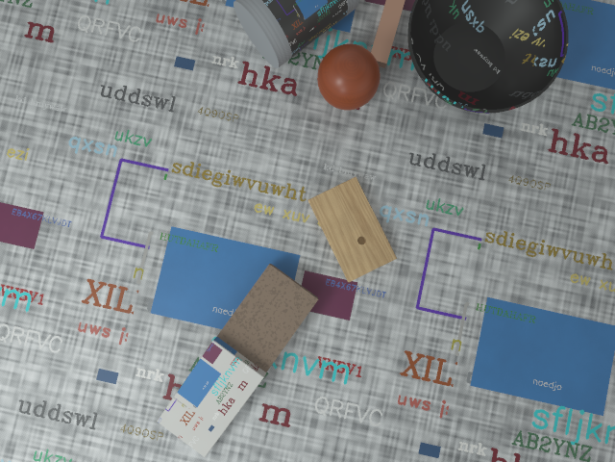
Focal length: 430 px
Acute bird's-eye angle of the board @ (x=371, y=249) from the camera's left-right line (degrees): 64
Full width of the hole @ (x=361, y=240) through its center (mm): 8
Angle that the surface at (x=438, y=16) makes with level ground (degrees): 44
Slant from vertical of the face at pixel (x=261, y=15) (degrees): 82
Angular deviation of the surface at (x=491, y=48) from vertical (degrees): 90
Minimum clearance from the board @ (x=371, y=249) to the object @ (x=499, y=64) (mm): 100
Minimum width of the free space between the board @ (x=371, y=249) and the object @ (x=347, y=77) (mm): 61
